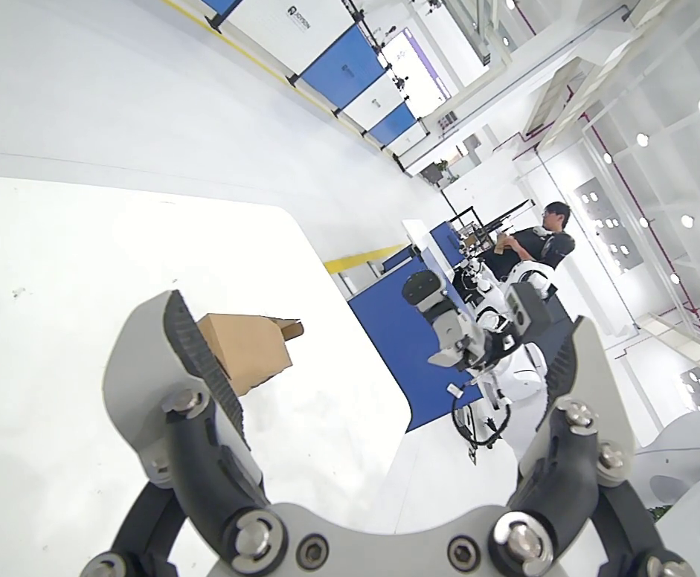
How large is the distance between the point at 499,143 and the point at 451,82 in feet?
4.63

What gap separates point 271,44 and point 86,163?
3.17 meters

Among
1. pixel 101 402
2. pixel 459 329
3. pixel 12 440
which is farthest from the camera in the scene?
pixel 459 329

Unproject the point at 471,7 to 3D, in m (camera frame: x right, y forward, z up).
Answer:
(1.988, 5.730, 4.681)

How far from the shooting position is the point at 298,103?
425.9 cm

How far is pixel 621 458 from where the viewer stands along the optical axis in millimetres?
70

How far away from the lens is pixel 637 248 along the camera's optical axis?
604.4 cm

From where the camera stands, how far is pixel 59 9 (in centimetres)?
168.6

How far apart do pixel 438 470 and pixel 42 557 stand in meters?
2.44

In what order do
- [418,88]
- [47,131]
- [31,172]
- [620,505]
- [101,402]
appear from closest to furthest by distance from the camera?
[620,505]
[101,402]
[31,172]
[47,131]
[418,88]

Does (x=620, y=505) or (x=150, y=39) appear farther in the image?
(x=150, y=39)

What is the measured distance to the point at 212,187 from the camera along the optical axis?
1.95 meters

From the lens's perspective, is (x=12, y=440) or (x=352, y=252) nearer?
(x=12, y=440)

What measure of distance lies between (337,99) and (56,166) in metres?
4.32

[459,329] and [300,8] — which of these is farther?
[300,8]

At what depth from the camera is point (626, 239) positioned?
6.07 m

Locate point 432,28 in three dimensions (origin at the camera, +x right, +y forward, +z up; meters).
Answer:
(1.420, 6.112, 4.525)

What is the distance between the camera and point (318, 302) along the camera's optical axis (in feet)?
2.57

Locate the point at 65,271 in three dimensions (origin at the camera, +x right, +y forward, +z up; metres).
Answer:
(-0.297, 0.389, 0.018)

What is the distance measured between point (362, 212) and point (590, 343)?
13.191 ft

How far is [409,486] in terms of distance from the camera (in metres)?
1.93

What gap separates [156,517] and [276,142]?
3307 mm

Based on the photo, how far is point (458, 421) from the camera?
296.2 cm
